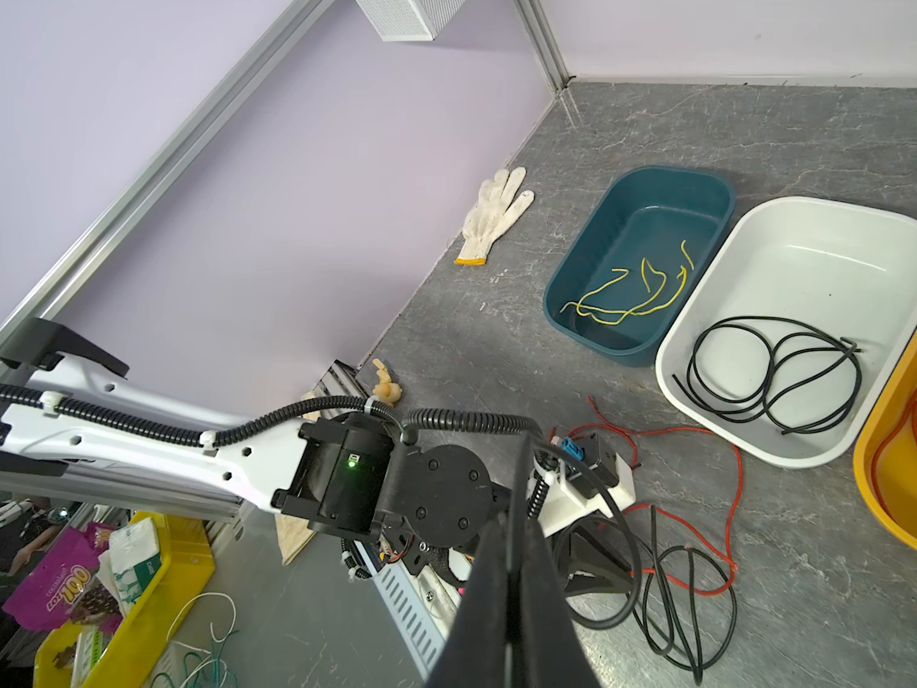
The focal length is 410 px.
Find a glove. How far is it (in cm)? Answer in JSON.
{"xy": [493, 216], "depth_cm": 75.0}
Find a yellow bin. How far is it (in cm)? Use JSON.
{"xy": [131, 656], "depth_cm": 61.1}
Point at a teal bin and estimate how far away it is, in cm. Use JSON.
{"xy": [662, 206], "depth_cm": 57.0}
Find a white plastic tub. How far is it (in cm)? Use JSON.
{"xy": [843, 267], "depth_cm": 42.1}
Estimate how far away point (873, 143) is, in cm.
47.2
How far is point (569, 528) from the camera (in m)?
0.329
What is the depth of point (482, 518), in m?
0.264
